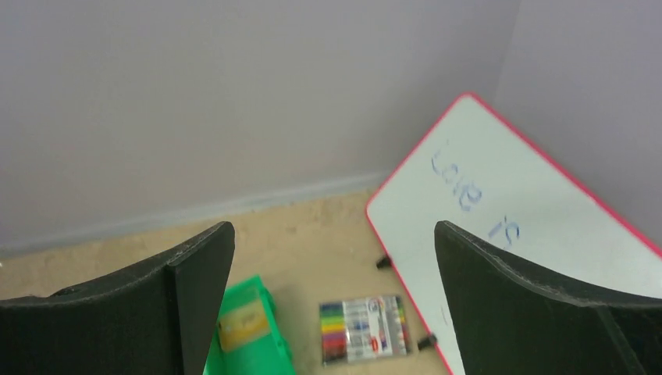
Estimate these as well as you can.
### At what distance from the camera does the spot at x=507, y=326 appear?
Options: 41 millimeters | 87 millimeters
87 millimeters

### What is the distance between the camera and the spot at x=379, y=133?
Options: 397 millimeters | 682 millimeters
682 millimeters

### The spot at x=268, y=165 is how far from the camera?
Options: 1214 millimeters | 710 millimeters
710 millimeters

